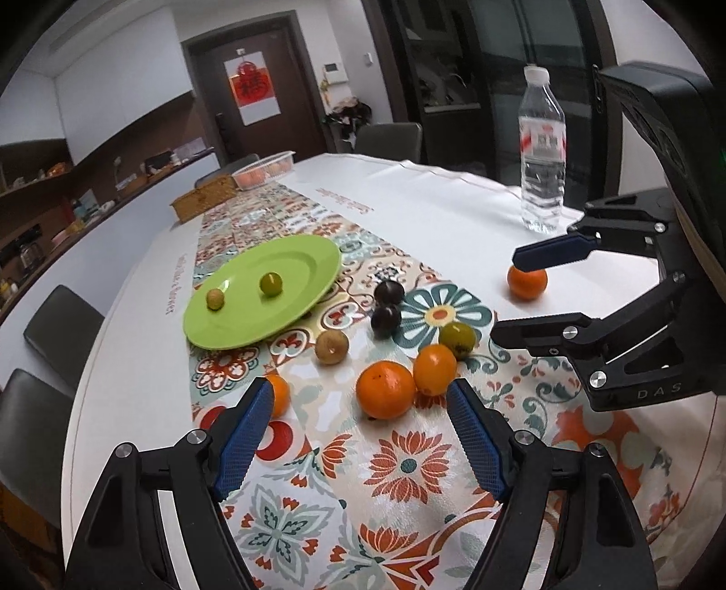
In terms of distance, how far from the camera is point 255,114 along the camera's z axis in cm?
182.7

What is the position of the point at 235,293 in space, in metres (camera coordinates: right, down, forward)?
(-0.168, -0.020, 0.351)

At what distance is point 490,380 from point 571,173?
4.754 feet

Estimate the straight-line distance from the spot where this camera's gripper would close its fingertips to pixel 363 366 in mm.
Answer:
95

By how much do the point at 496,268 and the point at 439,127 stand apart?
2.13m

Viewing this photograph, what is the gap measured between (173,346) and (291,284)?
0.18m

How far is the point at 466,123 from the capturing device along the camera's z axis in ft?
6.23

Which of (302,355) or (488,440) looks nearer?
(488,440)

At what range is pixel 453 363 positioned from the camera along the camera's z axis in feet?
0.60

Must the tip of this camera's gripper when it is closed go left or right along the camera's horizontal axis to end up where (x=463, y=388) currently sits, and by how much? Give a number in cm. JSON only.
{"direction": "right", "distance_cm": 4.2}

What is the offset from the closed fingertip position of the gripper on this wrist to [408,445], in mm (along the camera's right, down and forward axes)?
(32, 55, 36)

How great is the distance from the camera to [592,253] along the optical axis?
258 millimetres

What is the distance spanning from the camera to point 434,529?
0.12 meters

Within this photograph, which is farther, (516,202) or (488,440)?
(516,202)

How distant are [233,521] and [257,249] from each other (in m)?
0.37

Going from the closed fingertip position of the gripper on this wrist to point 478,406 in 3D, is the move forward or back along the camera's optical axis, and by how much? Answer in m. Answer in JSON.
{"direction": "back", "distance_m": 0.039}

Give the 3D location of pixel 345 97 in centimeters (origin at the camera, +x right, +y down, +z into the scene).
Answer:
(-12.4, -183.1, 191.6)

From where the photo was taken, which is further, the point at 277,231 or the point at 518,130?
the point at 518,130

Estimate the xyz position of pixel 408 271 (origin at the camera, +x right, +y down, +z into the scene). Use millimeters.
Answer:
(54, -42, 308)

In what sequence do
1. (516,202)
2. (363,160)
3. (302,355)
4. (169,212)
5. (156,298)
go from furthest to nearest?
(169,212) > (363,160) > (156,298) > (516,202) > (302,355)

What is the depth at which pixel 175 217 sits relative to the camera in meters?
1.58

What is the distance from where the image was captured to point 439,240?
343 millimetres

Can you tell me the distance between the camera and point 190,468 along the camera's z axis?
0.06 meters

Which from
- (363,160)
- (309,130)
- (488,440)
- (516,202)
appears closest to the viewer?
(488,440)

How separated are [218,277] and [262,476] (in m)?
0.30

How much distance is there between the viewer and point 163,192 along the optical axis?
145.2cm

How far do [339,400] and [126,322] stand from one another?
0.49 m
